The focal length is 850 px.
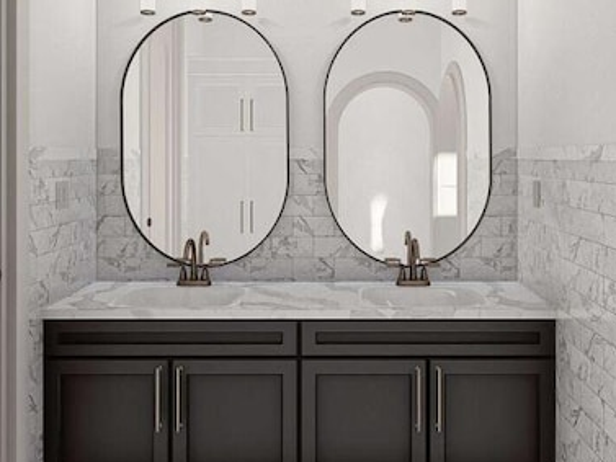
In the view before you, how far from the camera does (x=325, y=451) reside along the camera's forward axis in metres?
3.13

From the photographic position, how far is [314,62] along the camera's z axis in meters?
3.70

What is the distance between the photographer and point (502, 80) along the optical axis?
3.71 meters

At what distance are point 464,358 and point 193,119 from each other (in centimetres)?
153

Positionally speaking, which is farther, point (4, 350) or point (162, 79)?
point (162, 79)

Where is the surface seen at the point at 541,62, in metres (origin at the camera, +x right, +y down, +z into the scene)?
(0.89, -0.64, 3.25)

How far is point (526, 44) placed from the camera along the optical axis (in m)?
3.49

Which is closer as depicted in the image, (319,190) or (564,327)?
(564,327)

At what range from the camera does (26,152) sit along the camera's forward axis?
282cm

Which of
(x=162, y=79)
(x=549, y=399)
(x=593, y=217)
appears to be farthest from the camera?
(x=162, y=79)

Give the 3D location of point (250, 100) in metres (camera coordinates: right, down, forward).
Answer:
(-0.25, -0.57, 3.67)

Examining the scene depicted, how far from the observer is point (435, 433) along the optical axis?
311 centimetres

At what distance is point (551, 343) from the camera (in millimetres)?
3110

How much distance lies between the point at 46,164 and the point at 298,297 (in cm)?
107

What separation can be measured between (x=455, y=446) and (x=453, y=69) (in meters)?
1.59

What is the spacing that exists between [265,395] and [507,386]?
2.90 ft

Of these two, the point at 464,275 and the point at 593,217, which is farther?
the point at 464,275

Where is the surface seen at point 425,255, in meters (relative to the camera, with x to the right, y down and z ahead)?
(0.51, 0.11, 3.72)

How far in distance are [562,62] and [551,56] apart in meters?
0.16

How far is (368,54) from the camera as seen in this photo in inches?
145

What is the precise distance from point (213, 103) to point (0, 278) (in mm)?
1319

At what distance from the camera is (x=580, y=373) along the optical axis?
2.81m

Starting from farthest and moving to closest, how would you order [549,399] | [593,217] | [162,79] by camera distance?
1. [162,79]
2. [549,399]
3. [593,217]
